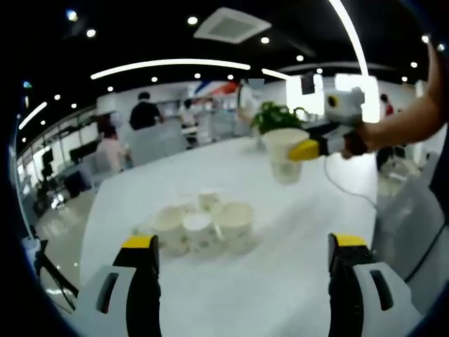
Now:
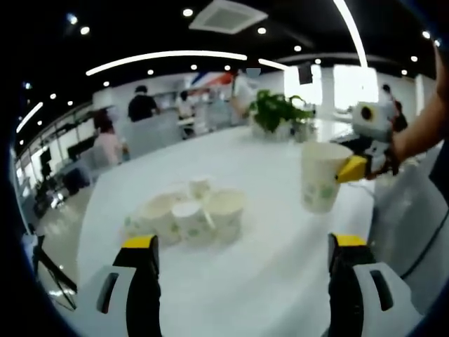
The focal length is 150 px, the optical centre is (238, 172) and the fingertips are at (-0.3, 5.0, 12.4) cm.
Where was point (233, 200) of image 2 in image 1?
[243, 213]
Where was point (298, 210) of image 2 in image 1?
[306, 224]
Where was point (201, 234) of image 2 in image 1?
[211, 245]
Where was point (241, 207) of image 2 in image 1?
[251, 220]
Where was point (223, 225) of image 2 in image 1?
[233, 238]
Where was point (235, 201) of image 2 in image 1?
[244, 214]
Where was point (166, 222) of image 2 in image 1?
[176, 234]
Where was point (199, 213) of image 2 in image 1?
[210, 226]
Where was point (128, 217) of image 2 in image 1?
[136, 227]
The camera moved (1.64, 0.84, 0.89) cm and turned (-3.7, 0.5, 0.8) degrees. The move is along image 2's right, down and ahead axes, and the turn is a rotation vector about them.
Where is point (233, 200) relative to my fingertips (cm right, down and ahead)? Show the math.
Match in image 1: (243, 213)
Lens distortion: small
Corrected for the turn = (243, 213) rotated by (3.7, -0.5, -0.8) degrees = (242, 203)
Shift in x = 242 - 233 = 9 px, too small to triangulate
Depth ≈ 25.5 cm
Right of the camera = (x - centre x) * depth / focal length = (233 - 238) * 25.5 / 150 = -0.8 cm
Down from the camera = (y - centre y) * depth / focal length = (200 - 172) * 25.5 / 150 = 4.8 cm
Offset = (right, down, depth) - fingertips = (-0.8, 4.8, 25.5) - (-0.3, 5.0, 12.4) = (-0.5, -0.2, 13.1) cm
Would the fingertips close on that exact spot? no
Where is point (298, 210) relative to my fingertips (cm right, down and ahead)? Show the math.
Match in image 1: (306, 224)
Lens distortion: too large to triangulate
Depth ≈ 31.7 cm
Right of the camera ≈ 13.7 cm
Down from the camera ≈ 8.8 cm
Offset = (right, down, depth) - fingertips = (13.7, 8.8, 31.7) - (-0.3, 5.0, 12.4) = (14.0, 3.8, 19.3) cm
Would the fingertips close on that exact spot? no
